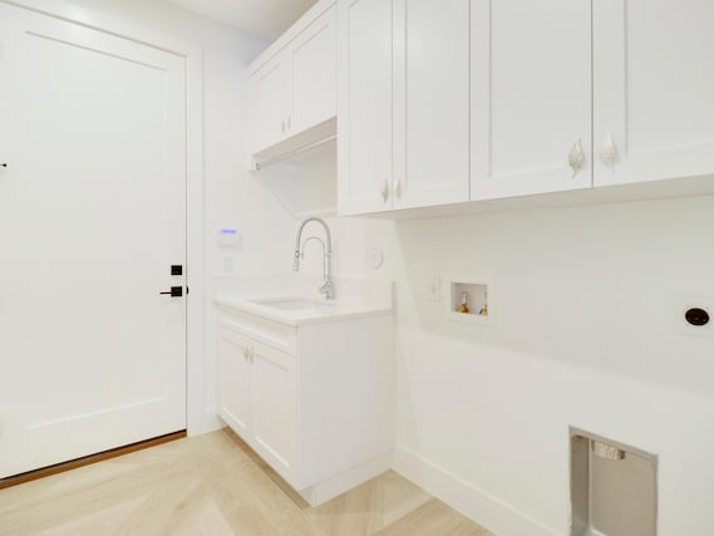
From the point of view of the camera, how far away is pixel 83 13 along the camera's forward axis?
1.97 metres

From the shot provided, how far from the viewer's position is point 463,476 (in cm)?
173

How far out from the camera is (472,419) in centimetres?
170

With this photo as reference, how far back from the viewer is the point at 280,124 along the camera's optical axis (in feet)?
7.33

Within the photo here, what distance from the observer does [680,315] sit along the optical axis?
3.80 feet

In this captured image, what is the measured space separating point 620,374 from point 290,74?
210 cm

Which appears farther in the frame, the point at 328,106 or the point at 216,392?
the point at 216,392

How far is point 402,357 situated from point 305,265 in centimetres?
106

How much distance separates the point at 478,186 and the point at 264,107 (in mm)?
1719

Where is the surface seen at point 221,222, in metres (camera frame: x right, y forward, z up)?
(-0.92, 2.49, 0.30)

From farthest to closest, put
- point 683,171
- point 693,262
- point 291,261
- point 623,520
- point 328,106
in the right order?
point 291,261
point 328,106
point 623,520
point 693,262
point 683,171

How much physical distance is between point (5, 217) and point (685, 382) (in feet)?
9.29

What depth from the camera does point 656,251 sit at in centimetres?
120

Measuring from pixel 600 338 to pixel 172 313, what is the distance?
2.21 metres

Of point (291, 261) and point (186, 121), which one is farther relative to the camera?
point (291, 261)

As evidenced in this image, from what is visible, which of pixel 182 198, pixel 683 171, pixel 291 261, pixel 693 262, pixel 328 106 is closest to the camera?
pixel 683 171

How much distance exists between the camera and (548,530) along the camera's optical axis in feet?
4.73

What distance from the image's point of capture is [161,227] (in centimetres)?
224

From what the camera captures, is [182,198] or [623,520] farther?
[182,198]

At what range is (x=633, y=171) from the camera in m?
0.93

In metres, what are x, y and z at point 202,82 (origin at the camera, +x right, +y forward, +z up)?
(-1.01, 2.40, 1.21)

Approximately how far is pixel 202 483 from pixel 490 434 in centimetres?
142

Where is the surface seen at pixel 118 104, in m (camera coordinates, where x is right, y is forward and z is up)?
(-1.37, 2.10, 0.94)
